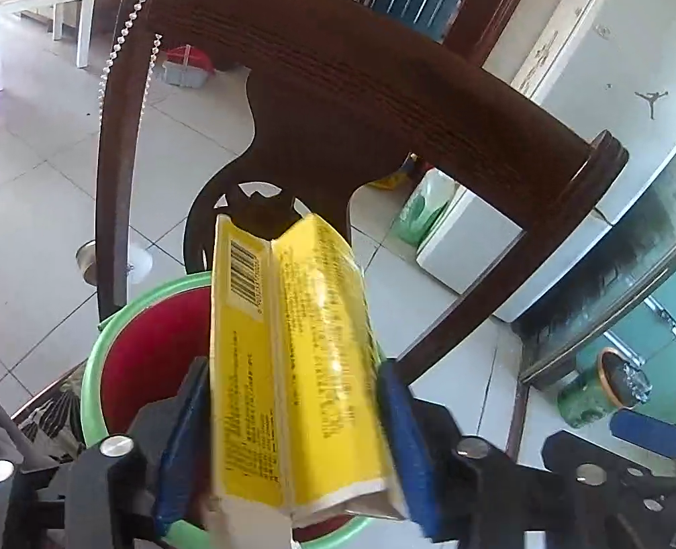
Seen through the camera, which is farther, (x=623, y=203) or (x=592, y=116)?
(x=623, y=203)

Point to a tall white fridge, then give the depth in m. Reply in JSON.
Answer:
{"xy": [625, 84], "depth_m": 0.865}

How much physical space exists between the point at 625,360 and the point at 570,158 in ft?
4.97

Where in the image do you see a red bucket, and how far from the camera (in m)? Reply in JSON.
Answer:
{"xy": [148, 353], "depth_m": 0.323}

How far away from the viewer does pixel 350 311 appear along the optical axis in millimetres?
129

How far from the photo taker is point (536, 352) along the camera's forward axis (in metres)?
1.48

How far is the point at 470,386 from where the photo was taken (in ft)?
4.36

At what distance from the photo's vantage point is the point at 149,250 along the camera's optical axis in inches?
45.67

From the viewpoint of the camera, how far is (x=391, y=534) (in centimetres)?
91.5

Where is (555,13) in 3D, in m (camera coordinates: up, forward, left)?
(0.983, 1.193, -0.868)

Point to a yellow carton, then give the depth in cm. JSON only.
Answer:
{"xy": [296, 366], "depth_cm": 12.0}

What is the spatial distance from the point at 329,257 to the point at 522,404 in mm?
1490

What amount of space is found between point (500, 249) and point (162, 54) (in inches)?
77.53

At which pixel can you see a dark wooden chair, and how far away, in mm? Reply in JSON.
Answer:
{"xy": [363, 84], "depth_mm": 279}

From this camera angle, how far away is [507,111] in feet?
0.85

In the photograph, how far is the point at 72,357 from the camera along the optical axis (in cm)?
86.9

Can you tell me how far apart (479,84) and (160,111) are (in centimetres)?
170.8

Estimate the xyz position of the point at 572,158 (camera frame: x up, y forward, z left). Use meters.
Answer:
(0.081, 0.254, -0.171)

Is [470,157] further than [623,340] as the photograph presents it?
No

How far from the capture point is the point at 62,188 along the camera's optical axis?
1.16 meters

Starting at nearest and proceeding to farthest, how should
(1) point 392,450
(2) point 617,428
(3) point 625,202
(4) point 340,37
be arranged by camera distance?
(1) point 392,450 → (2) point 617,428 → (4) point 340,37 → (3) point 625,202
